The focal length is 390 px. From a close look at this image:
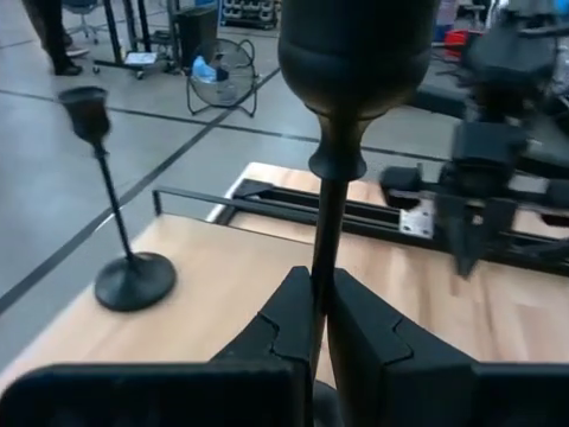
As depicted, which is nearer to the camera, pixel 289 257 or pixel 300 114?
pixel 289 257

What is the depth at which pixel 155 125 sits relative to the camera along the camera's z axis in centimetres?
294.5

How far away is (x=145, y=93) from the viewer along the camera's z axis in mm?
3463

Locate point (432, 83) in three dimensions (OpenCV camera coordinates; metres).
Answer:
(0.355, -0.313, 0.923)

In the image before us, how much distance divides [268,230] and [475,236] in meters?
0.34

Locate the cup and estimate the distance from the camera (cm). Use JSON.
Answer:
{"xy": [352, 48], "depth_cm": 6.8}

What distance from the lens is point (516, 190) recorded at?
346 millimetres

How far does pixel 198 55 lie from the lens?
3.20m

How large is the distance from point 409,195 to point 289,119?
9.418 feet

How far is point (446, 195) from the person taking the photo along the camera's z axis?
1.228 ft

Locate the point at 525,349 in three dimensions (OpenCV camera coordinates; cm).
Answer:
(30.9, 17.4, 48.5)

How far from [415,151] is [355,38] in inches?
120.24

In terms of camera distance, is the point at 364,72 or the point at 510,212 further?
the point at 510,212

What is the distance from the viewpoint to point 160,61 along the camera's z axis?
12.585 feet

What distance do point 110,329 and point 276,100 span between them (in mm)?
3378

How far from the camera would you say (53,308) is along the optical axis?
59.19 inches

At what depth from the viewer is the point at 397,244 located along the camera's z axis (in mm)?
643

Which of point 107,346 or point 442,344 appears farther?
point 107,346
